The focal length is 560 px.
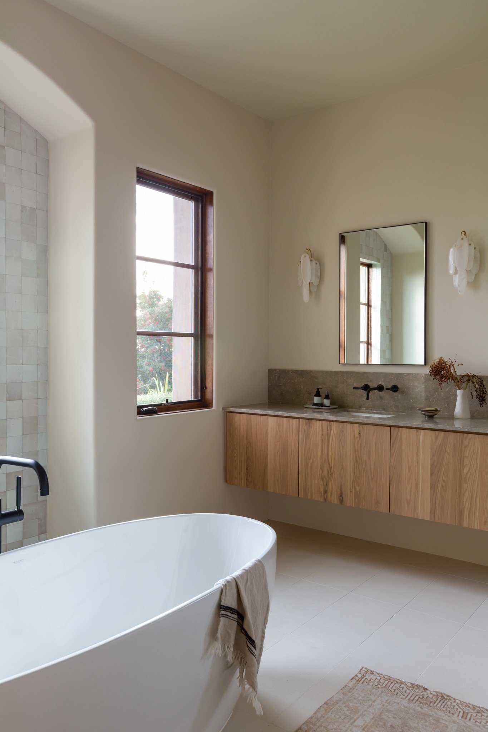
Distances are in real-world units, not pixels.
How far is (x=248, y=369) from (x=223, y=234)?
1011 millimetres

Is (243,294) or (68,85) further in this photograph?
(243,294)

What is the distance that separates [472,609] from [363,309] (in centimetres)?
196

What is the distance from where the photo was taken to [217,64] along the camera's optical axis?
3492mm

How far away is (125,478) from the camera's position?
326 cm

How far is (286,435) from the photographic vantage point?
3656mm

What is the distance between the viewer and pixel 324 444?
348 cm

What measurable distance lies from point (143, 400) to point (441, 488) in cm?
182

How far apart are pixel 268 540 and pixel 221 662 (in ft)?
1.77

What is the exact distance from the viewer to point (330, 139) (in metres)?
4.08

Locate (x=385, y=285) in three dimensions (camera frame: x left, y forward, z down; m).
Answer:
(-0.96, 3.79, -0.54)

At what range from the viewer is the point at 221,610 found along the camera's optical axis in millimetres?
1706

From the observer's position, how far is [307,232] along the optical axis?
421 cm

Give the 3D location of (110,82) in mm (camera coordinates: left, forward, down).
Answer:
(755, 3166, -1603)

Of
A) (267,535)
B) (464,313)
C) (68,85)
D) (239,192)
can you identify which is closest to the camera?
(267,535)

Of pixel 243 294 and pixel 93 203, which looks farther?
pixel 243 294

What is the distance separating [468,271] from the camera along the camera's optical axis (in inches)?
135

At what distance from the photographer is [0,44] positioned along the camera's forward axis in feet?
8.79

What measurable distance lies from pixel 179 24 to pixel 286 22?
581 millimetres

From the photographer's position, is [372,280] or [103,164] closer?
[103,164]

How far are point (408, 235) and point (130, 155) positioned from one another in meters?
1.84

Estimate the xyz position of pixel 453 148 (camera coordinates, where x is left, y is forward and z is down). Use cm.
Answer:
(-132, 353, -137)

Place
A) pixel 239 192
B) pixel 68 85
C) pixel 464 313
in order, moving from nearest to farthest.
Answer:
pixel 68 85
pixel 464 313
pixel 239 192
